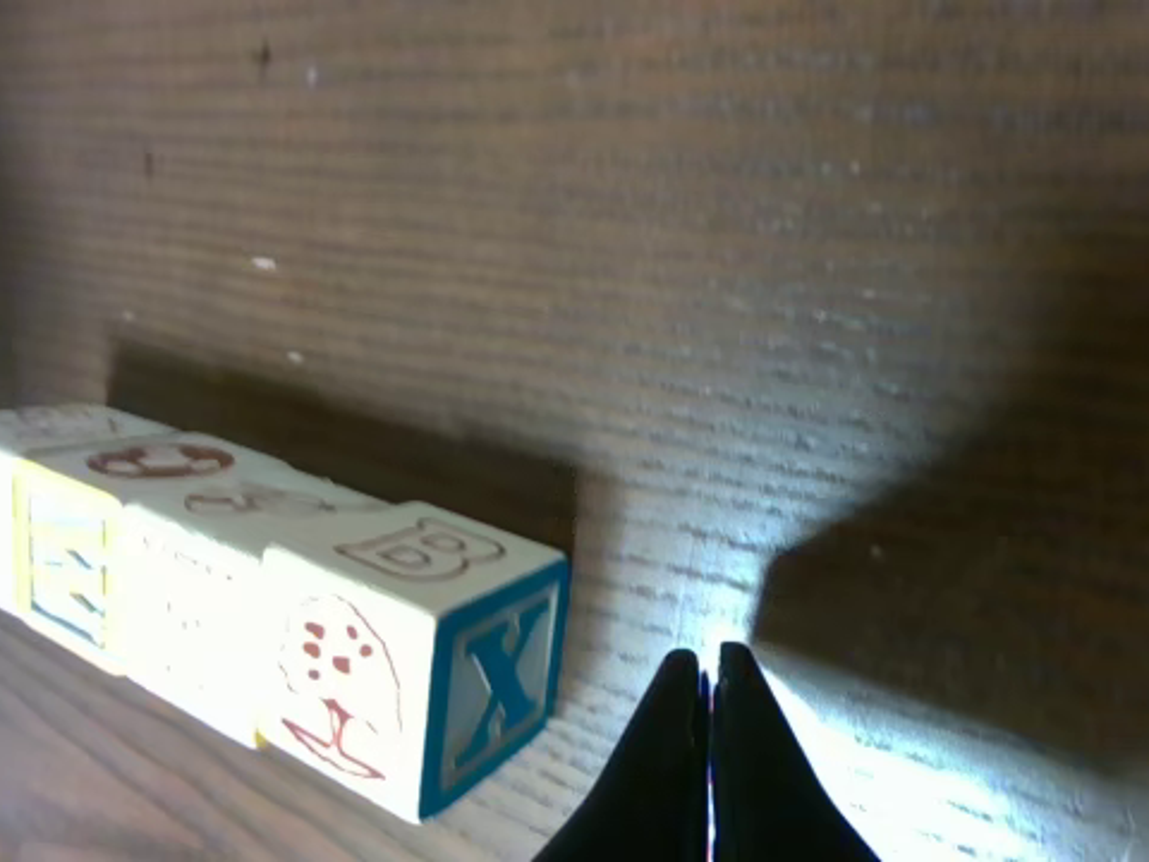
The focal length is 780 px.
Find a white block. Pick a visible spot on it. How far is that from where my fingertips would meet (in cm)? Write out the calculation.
Where the fingertips would meet: at (692, 713), depth ~ 9.5 cm
White block: at (417, 602), depth ~ 9.4 cm
Forward = object depth - fingertip depth = 9.4 - 9.5 = -0.1 cm
Right of the fingertips ~ -3.3 cm
Down from the fingertips ~ -1.4 cm
Distance = sqrt(forward**2 + right**2 + down**2) = sqrt((-0.1)**2 + (-3.3)**2 + (-1.4)**2) = 3.6 cm
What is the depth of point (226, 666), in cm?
10.9
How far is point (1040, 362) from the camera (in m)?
0.09
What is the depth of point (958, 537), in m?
0.09
